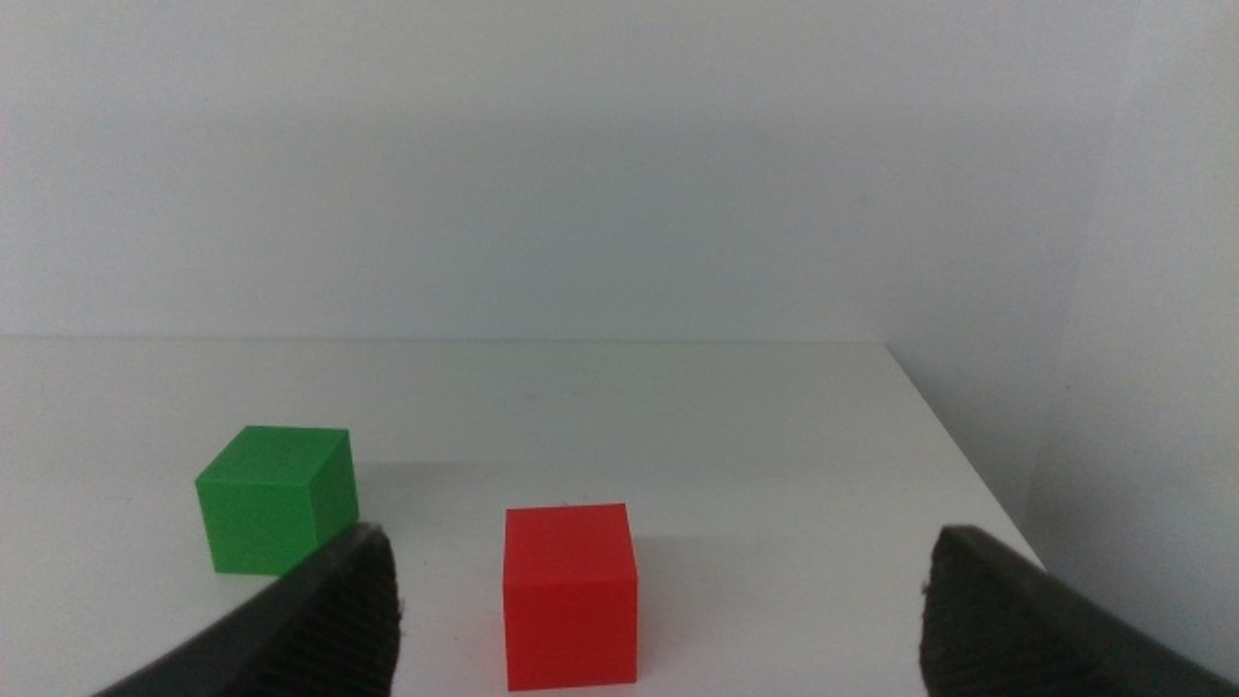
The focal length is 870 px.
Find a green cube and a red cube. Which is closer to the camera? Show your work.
Green cube: pixel (275, 498), depth ≈ 38.1 cm
Red cube: pixel (572, 593), depth ≈ 31.3 cm
Depths: 31.3 < 38.1
Closer: red cube
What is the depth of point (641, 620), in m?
0.372
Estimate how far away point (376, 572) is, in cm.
10.7
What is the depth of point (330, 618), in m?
0.093
